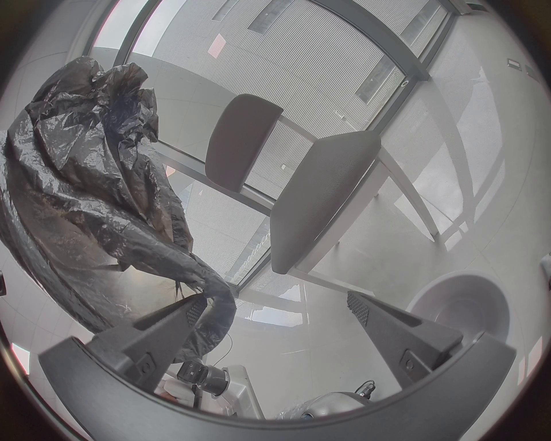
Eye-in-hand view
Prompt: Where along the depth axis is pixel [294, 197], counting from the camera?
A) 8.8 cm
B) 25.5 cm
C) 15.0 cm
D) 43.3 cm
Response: D

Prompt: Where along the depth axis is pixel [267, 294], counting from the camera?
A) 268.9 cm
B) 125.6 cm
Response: B

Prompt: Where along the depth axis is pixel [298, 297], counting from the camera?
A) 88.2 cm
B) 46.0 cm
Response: A

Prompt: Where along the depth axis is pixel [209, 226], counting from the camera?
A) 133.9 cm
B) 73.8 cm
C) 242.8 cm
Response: A

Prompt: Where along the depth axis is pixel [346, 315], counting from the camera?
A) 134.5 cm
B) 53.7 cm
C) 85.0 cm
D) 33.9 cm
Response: B

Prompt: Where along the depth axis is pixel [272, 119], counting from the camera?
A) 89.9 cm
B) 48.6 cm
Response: B

